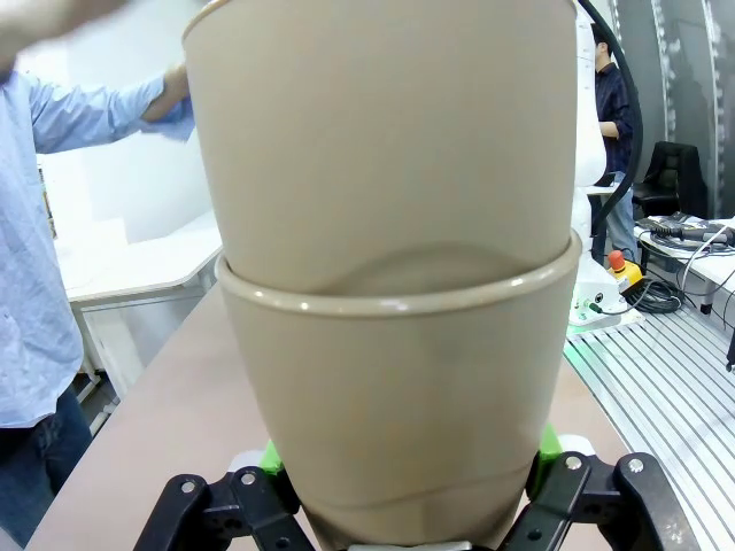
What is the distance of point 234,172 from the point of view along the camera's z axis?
0.062m

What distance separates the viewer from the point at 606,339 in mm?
733

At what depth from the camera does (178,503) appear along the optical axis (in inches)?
3.19

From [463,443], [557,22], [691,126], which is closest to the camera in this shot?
[557,22]

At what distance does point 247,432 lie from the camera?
437mm

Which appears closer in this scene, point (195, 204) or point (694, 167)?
point (694, 167)

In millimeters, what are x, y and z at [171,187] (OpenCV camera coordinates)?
(-1284, -622, 2477)

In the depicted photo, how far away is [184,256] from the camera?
4.079 feet

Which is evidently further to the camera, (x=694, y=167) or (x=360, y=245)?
(x=694, y=167)

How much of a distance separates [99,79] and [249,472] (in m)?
2.391

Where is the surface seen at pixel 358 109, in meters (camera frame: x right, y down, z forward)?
(-0.001, -0.023, 0.051)

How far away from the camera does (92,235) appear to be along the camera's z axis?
1.183 meters

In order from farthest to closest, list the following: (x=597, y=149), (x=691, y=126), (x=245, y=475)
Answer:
(x=691, y=126) → (x=597, y=149) → (x=245, y=475)

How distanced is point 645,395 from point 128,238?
7.678ft

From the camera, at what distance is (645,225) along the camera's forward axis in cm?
99.7

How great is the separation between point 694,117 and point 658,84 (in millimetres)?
435

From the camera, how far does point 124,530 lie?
0.299m

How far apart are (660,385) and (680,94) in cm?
304.8

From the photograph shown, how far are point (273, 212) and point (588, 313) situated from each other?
863 mm

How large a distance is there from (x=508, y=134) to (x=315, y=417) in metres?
0.058

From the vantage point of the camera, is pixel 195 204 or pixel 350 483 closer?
pixel 350 483

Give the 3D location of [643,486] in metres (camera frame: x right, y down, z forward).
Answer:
(0.061, 0.045, 0.071)

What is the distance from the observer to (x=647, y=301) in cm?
80.7
